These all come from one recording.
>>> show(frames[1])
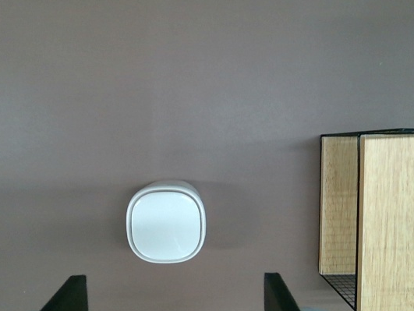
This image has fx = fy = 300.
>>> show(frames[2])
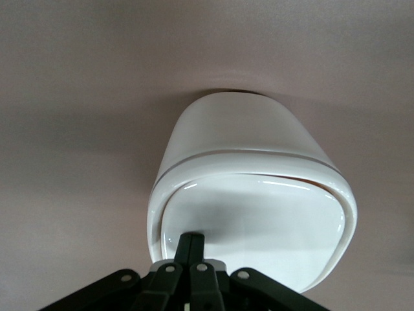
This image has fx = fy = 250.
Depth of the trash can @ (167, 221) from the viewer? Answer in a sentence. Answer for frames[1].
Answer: I'd say 49.0 cm.
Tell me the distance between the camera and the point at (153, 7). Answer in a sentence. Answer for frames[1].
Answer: The point at (153, 7) sits about 61.2 cm away.
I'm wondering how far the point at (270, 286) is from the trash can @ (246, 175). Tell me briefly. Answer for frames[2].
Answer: About 5.3 cm apart.
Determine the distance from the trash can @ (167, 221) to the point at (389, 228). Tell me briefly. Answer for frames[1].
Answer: approx 35.3 cm
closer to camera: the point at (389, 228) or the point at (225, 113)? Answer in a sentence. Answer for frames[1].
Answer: It looks like the point at (389, 228) is nearer.
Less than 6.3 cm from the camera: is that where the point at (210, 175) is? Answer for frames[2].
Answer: No.
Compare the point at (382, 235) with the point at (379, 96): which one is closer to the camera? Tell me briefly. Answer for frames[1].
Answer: Should be the point at (382, 235).
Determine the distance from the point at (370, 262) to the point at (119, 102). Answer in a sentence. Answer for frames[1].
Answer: It's about 54.0 cm.
